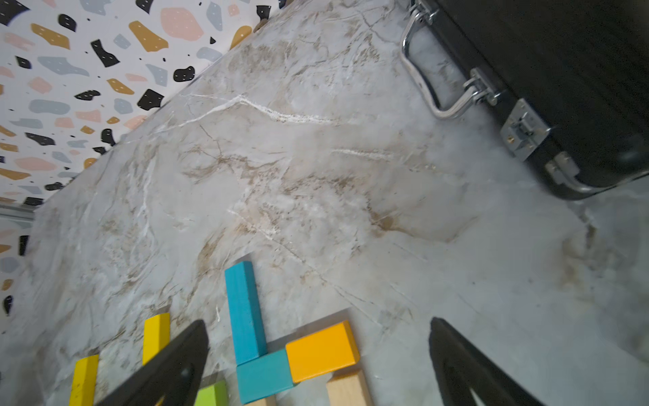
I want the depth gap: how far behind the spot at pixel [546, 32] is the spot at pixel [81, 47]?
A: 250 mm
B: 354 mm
A
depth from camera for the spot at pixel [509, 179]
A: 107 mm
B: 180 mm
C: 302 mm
B
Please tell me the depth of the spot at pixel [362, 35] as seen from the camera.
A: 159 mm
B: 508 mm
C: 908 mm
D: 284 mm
D
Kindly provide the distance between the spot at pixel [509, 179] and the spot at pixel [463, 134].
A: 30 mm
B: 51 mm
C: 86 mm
B
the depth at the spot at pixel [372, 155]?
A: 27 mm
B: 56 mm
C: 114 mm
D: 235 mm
D
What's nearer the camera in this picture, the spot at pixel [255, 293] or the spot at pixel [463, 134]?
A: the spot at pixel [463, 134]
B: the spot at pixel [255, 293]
A
